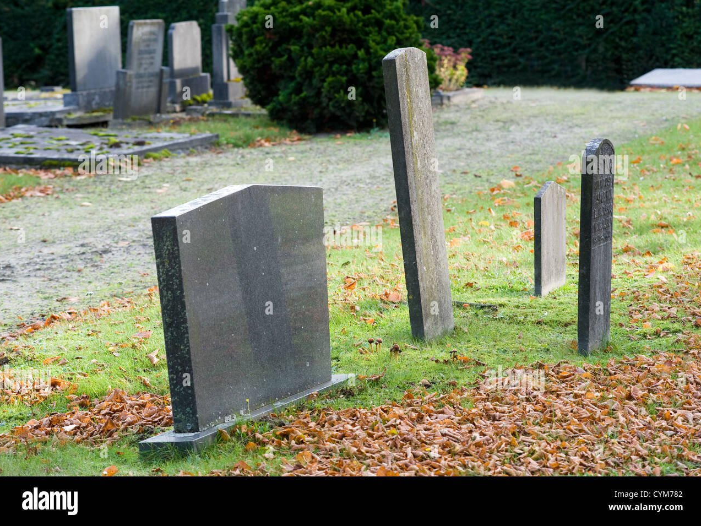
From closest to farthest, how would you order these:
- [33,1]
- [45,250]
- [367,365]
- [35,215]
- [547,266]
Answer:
[367,365] → [547,266] → [45,250] → [35,215] → [33,1]

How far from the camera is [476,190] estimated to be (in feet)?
33.4

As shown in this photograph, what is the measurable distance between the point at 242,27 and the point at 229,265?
1219cm

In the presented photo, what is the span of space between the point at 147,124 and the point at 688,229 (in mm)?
10879

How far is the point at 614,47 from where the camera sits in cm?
1975

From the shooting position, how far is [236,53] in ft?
51.2

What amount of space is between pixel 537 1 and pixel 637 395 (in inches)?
720

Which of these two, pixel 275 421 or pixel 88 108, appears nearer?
pixel 275 421

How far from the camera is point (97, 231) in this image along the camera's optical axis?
29.0 feet

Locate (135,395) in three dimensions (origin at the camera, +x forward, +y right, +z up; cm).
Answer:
(475, -131, -80)

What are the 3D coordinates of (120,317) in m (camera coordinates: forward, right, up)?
(6.17, -1.82, -0.43)

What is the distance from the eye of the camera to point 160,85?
631 inches

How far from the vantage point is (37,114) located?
50.3ft

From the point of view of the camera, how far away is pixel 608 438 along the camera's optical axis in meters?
3.72

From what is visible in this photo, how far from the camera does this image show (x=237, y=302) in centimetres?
401

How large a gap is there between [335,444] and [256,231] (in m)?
1.19

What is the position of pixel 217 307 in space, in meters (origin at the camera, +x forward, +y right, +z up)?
(3.88, -0.66, -0.22)

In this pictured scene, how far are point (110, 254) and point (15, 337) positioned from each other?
7.32ft

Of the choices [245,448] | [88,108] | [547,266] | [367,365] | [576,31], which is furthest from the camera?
[576,31]

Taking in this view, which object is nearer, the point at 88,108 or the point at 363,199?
the point at 363,199

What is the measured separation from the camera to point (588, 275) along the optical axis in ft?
16.0

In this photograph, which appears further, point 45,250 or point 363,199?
point 363,199
